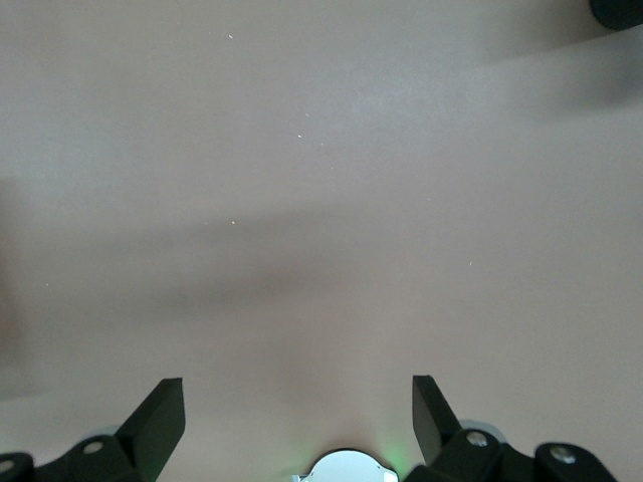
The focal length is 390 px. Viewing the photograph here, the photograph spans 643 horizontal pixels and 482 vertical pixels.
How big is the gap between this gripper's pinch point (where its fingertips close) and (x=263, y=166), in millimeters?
483

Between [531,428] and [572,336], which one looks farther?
[531,428]

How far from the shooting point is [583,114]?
1.891 feet

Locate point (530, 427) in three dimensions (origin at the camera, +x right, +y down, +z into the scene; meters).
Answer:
(0.377, 0.337, 0.701)

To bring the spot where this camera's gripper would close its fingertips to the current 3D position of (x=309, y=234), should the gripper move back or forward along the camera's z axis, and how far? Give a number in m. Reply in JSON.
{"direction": "forward", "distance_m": 0.465}

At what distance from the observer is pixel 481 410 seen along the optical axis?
69.5 cm

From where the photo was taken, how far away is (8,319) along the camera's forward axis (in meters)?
0.675

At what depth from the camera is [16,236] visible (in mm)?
640

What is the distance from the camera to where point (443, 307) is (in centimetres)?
65.2

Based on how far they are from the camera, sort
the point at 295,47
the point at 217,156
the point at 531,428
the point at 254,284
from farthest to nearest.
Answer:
the point at 531,428
the point at 254,284
the point at 217,156
the point at 295,47

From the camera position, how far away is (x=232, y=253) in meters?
0.639

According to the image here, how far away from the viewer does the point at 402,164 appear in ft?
1.966

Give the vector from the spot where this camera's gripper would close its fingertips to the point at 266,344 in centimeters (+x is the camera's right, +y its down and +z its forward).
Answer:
(-8.9, 11.8, 51.1)

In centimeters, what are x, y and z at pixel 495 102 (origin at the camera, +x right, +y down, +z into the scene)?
(25.6, -20.8, 57.6)

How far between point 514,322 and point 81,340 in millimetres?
754

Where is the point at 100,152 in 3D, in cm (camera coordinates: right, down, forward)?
(-35.0, -14.2, 60.6)

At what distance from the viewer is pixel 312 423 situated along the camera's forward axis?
0.709 m

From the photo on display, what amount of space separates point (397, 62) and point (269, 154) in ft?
0.760

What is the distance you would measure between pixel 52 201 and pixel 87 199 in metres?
0.059

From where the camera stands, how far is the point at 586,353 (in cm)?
66.5

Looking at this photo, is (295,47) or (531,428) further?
(531,428)

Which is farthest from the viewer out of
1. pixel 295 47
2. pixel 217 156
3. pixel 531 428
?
pixel 531 428

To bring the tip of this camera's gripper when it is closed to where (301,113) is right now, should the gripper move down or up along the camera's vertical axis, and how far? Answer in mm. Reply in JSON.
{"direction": "up", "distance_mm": 254}

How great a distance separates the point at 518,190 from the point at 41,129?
0.750m

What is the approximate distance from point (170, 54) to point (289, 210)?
29.0cm

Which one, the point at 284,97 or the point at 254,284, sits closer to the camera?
the point at 284,97

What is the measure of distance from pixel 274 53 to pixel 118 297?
1.559 feet
